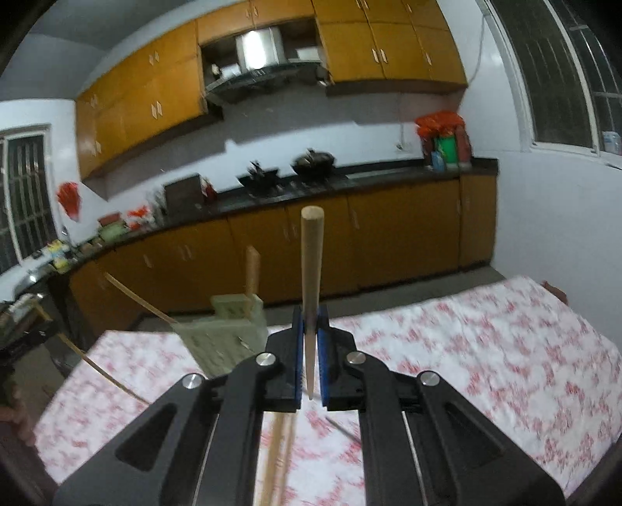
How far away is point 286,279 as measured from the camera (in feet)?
5.19

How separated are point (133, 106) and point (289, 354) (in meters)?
2.26

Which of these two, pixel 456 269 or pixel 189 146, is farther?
pixel 189 146

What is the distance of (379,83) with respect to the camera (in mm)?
1372

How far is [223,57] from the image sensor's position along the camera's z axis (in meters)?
1.45

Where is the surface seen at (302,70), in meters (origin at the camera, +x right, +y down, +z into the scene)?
(-0.049, -1.232, 1.263)

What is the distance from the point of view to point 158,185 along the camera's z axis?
6.203ft

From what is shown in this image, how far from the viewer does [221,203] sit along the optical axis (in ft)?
5.58

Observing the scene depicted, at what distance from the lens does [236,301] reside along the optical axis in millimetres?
333

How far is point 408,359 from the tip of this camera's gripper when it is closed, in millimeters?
298

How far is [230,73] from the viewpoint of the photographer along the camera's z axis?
153.5 cm

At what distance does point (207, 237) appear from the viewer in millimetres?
1477

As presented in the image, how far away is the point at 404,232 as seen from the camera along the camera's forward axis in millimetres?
1455

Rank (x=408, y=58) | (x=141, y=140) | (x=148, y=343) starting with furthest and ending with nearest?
(x=141, y=140) → (x=408, y=58) → (x=148, y=343)

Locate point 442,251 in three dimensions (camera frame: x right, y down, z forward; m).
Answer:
(0.932, -0.017, 1.497)

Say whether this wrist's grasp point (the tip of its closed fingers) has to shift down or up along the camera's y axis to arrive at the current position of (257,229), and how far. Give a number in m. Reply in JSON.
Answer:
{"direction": "up", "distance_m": 0.192}

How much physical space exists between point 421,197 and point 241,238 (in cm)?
117.9

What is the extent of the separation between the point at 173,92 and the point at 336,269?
180.4 centimetres

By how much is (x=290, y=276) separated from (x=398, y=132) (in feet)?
4.78

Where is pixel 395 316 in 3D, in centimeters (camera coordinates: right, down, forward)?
(17.5, 12.6, 45.0)

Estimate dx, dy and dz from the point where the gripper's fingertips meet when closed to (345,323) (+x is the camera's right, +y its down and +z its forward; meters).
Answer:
(0.070, 0.101, 0.331)

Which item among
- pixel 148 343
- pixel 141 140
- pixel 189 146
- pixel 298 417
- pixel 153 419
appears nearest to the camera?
pixel 153 419

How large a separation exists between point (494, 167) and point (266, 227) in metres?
1.69

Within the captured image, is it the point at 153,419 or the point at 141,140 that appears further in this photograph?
the point at 141,140

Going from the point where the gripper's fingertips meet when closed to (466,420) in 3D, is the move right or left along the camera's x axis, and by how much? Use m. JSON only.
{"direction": "right", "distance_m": 0.044}

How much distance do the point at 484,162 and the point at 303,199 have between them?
4.708 feet

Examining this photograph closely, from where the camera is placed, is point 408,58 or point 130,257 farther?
point 130,257
